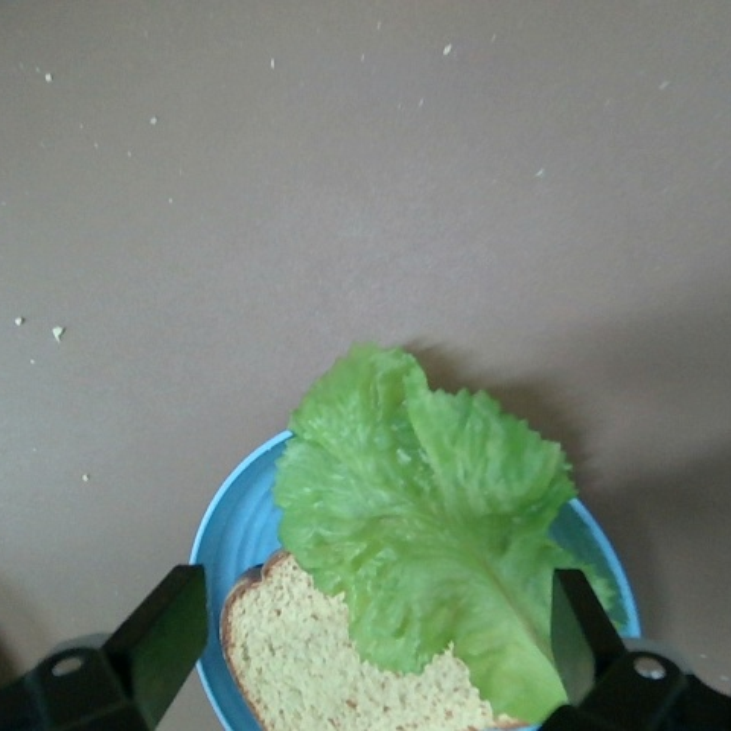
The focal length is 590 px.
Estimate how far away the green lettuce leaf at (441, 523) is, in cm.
21.6
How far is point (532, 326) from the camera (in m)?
0.241
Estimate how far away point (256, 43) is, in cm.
25.5
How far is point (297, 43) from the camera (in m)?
0.251
